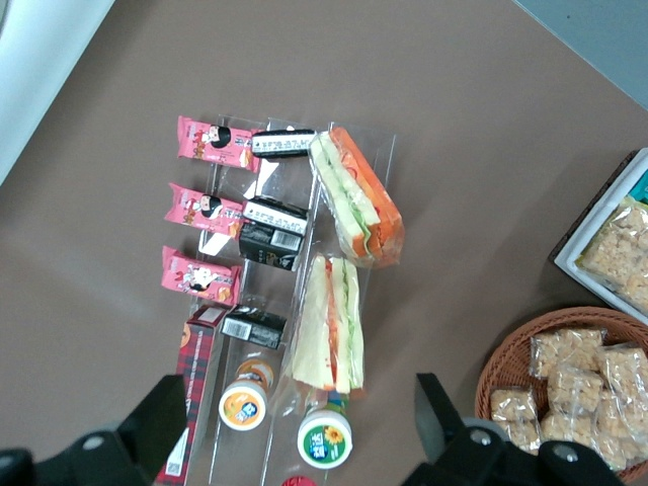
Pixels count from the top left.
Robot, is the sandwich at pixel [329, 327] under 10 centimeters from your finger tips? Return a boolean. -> False
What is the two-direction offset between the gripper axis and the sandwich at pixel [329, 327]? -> Right 1.0 centimeters / down 5.8 centimeters
